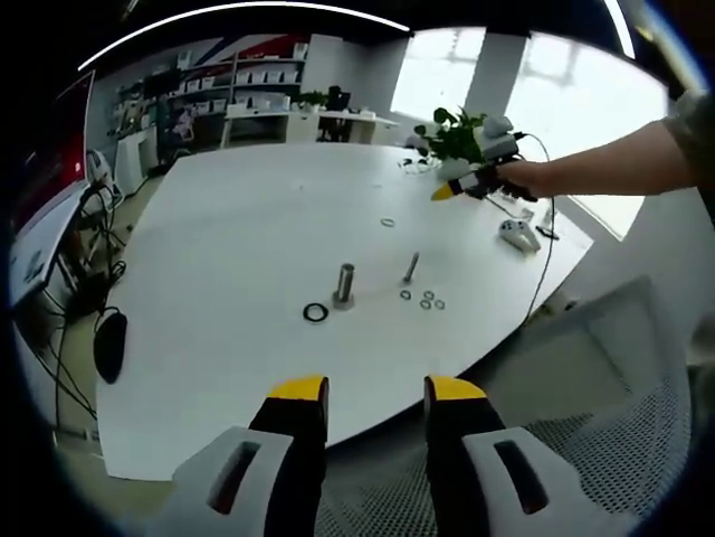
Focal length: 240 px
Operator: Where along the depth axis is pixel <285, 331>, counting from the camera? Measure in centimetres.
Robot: Looks like 29.4 cm.
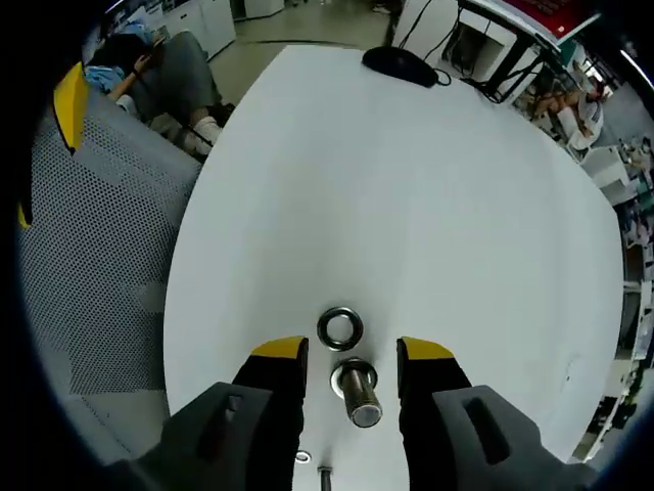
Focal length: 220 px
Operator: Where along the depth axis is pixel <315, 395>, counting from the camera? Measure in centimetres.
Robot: Looks like 15.0 cm.
